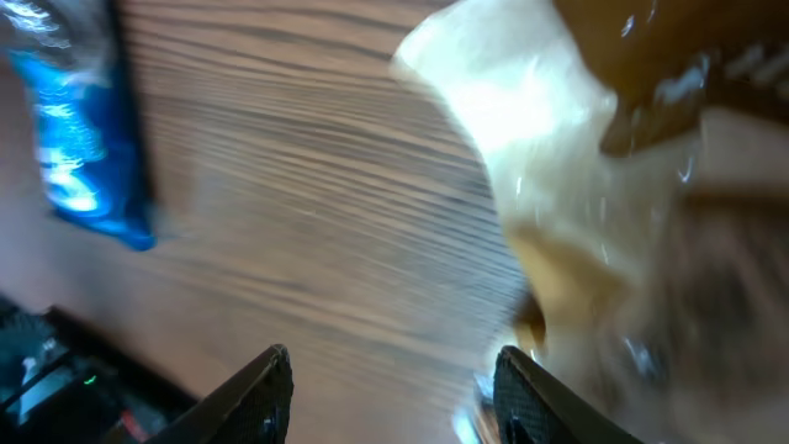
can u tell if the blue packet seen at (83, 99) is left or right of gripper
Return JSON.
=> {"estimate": "left"}
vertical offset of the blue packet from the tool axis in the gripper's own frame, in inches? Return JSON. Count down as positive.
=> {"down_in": -1.8}
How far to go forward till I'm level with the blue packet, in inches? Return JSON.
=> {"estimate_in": 4.8}
